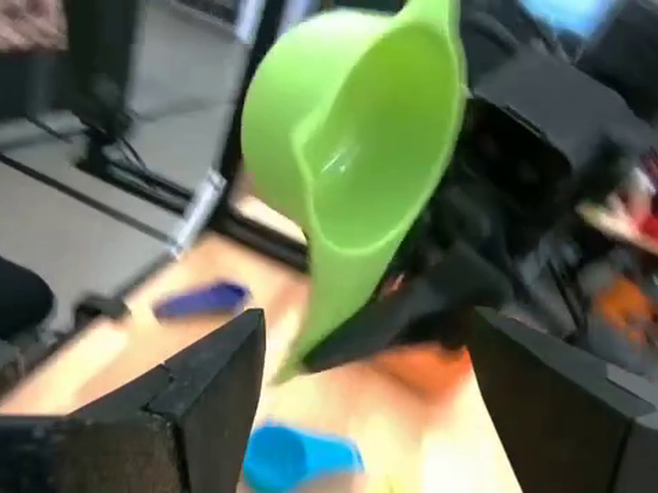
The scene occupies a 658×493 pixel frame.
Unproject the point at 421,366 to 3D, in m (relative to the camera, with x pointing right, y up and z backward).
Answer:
(0.126, -0.164, -0.607)

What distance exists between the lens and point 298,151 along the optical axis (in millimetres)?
122

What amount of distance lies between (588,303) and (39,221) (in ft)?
10.34

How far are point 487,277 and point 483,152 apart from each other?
0.181 ft

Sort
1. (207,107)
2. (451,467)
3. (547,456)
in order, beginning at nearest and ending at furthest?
(547,456), (451,467), (207,107)

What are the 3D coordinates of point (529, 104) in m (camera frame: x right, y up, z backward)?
(0.075, 0.053, -0.166)

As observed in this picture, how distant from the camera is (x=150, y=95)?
3.61 metres

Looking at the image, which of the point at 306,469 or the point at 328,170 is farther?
the point at 306,469

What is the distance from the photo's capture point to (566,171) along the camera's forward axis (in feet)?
0.53

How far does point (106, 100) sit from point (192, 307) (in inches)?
13.62

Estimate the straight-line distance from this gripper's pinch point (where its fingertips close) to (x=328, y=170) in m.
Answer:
0.07

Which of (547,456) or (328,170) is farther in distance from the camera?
(328,170)

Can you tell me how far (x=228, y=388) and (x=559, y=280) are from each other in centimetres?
333.1

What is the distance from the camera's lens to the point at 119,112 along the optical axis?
0.69m

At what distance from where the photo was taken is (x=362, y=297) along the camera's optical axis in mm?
168

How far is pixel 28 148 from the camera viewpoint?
8.419ft

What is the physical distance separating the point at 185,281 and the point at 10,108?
2721 millimetres

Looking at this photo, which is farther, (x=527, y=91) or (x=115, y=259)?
(x=115, y=259)

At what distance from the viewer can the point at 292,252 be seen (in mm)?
765

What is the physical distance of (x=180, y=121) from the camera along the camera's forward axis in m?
3.53

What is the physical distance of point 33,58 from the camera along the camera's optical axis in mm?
2541

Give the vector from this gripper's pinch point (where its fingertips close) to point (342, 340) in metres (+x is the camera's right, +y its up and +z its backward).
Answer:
(-0.005, -0.016, -0.053)

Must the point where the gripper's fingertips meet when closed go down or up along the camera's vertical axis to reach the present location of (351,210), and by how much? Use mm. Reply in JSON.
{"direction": "up", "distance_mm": 32}

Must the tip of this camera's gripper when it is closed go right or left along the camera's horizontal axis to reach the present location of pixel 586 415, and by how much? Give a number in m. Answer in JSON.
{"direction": "right", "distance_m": 0.028}

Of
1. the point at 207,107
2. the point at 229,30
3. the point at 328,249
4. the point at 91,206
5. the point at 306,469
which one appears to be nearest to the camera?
the point at 328,249

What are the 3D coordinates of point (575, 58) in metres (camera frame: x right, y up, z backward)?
(0.111, 0.085, -0.200)

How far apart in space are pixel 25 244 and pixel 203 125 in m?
2.00
